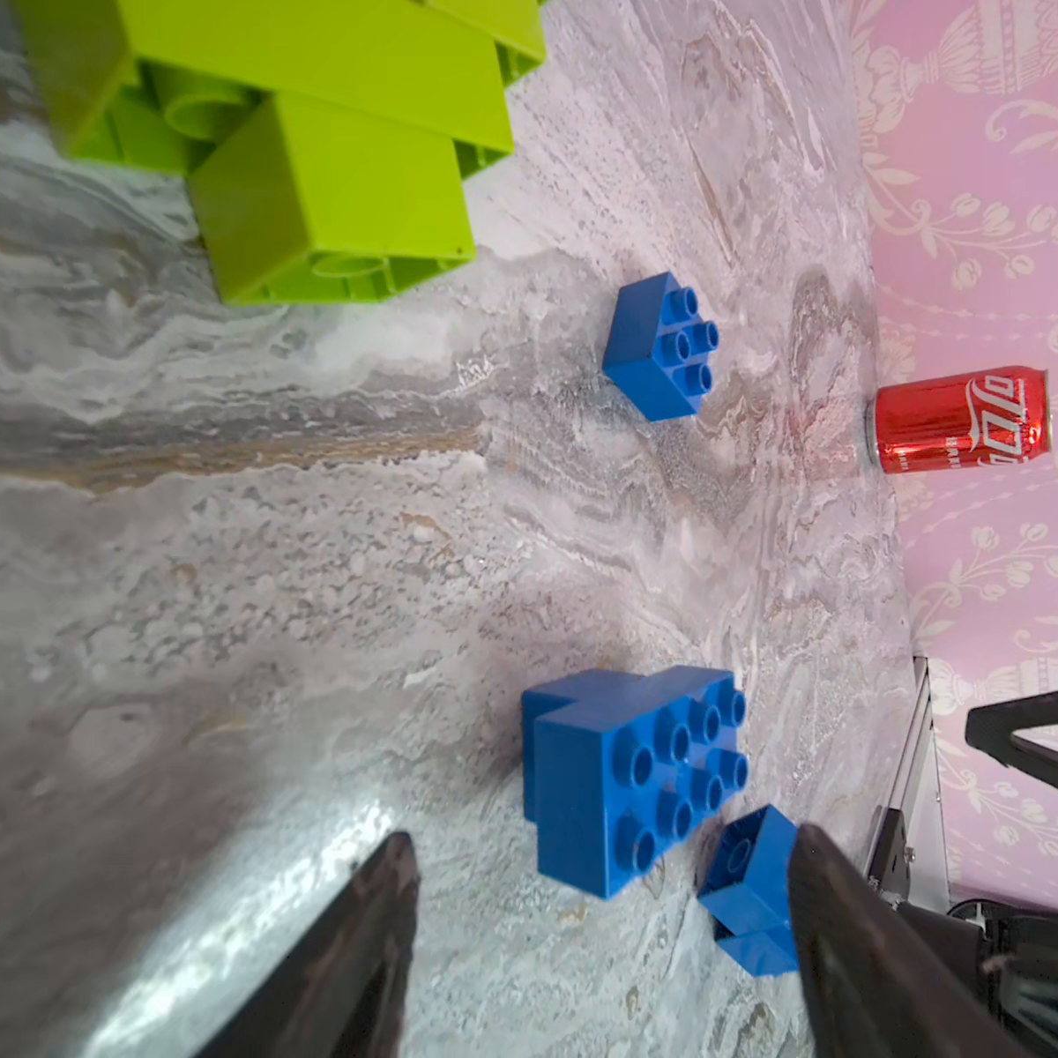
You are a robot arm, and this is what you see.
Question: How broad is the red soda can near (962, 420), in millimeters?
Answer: Approximately 61 millimeters.

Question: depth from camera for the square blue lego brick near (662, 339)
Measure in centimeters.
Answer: Depth: 18.3 centimeters.

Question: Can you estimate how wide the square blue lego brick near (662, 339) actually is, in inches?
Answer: My estimate is 1.4 inches.

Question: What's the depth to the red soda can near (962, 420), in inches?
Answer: The depth is 16.6 inches.

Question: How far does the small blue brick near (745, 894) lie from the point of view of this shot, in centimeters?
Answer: Looks like 21.2 centimeters.

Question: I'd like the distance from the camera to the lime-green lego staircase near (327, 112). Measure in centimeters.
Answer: Looks like 8.5 centimeters.

